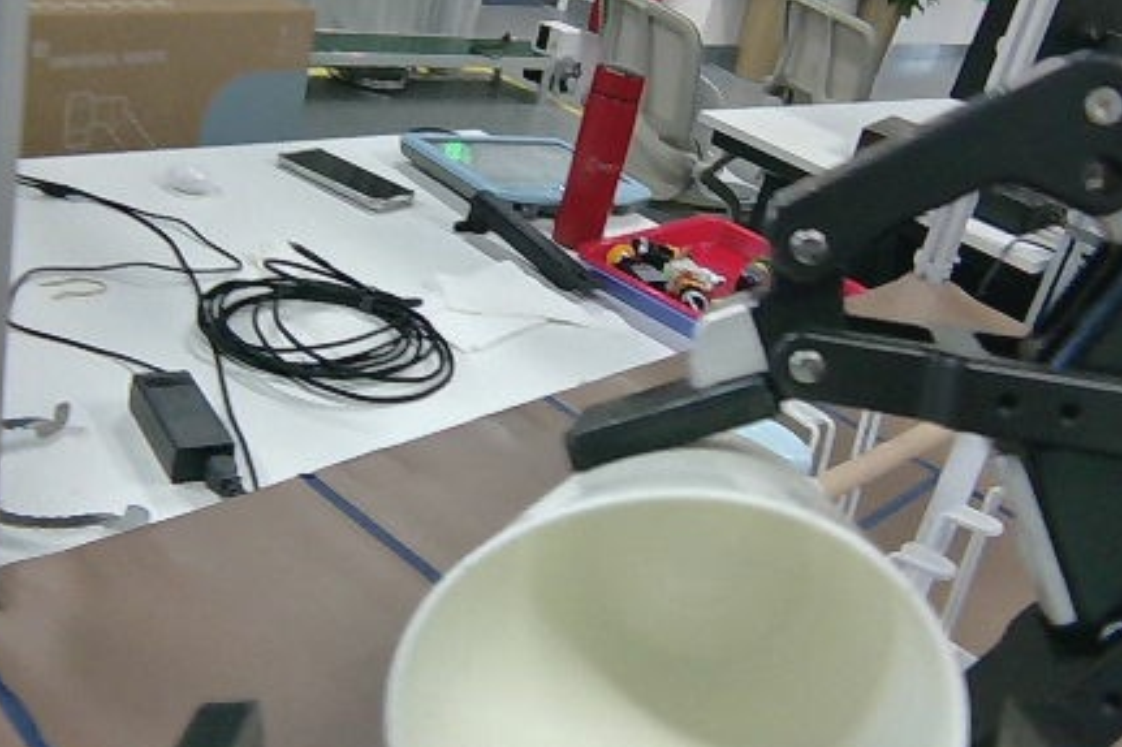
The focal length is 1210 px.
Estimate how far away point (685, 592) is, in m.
0.219
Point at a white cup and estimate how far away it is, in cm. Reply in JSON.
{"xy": [675, 701], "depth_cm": 22.1}
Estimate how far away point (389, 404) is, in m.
1.024
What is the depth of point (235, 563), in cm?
67.4
